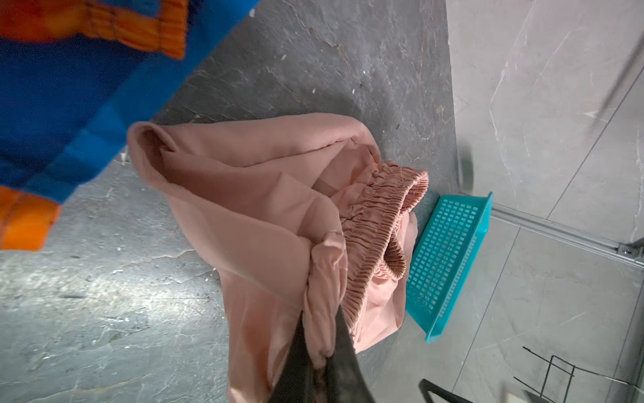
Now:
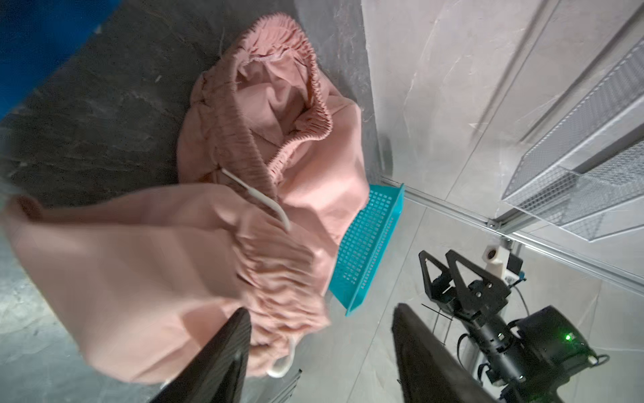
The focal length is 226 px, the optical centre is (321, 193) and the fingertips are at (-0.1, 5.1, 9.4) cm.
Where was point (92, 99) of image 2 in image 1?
[242, 69]
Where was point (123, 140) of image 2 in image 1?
[256, 108]
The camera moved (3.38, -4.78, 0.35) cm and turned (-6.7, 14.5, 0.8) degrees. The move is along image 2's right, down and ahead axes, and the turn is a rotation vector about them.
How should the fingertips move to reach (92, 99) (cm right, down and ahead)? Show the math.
In image 1: (242, 69)
Lens distortion: small
With the camera's turn undone = (242, 69) rotated by (6.7, -14.5, -0.8) degrees = (157, 12)
Shift in y = 12 - 99 = -87 px
Pixels from centre = 12 - 193 = -181 px
Depth = (focal length * move down - pixels from centre * move ahead) / shift = (226 * (-4.78) - (-181) * 0.35) / (-87) = (-1080.28 - (-63.35)) / (-87) = -1016.93 / (-87) = 11.7 cm
Right of the camera ~ -11.9 cm
Down from the camera ~ -4.5 cm
Offset = (right, down, depth) - fingertips = (-11.9, -4.5, 11.7) - (-0.1, 5.1, 9.4) = (-11.8, -9.6, 2.3) cm
Between the fingers? no
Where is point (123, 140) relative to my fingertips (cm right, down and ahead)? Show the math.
In image 1: (256, 108)
Lens distortion: small
With the camera's turn undone = (256, 108) rotated by (6.7, -14.5, -0.8) degrees = (180, 65)
Shift in y = 65 - 140 = -75 px
Pixels from centre = 65 - 193 = -128 px
Depth = (focal length * move down - pixels from centre * move ahead) / shift = (226 * (-4.78) - (-128) * 0.35) / (-75) = (-1080.28 - (-44.8)) / (-75) = -1035.48 / (-75) = 13.8 cm
Right of the camera ~ -12.1 cm
Down from the camera ~ -3.0 cm
Offset = (right, down, depth) - fingertips = (-12.1, -3.0, 13.8) - (-0.1, 5.1, 9.4) = (-12.0, -8.1, 4.4) cm
Between the fingers? no
